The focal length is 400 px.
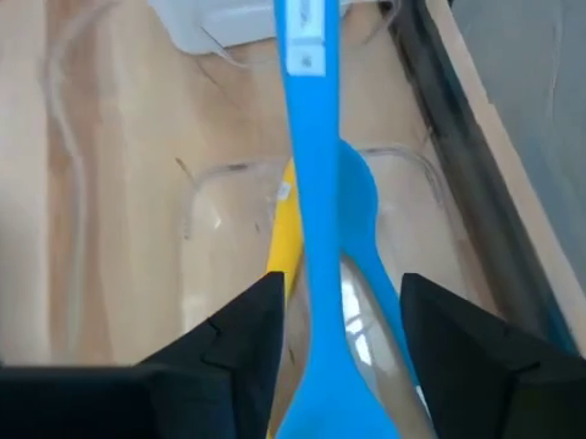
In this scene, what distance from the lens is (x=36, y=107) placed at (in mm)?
256

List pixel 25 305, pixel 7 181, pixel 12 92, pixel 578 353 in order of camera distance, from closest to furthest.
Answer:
pixel 578 353 → pixel 25 305 → pixel 7 181 → pixel 12 92

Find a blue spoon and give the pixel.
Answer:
(309, 146)

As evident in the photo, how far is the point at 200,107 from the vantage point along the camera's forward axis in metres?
0.249

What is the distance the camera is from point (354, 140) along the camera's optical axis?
0.232m

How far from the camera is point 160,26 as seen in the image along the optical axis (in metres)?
0.275

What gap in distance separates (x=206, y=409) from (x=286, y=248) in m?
0.147

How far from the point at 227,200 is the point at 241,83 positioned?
80 mm

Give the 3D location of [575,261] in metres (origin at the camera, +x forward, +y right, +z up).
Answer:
(0.204, 0.150, -0.022)

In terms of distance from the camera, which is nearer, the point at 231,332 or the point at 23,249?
the point at 231,332

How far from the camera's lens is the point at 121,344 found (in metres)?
0.202

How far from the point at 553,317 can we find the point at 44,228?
267 millimetres

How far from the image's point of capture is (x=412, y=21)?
0.813 ft

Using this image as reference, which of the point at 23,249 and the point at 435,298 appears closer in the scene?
the point at 435,298

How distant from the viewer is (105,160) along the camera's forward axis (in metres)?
0.240

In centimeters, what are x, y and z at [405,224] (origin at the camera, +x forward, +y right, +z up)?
(21.3, 6.1, -0.3)

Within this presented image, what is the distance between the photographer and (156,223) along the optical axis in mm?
223

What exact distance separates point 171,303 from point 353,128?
0.141 metres
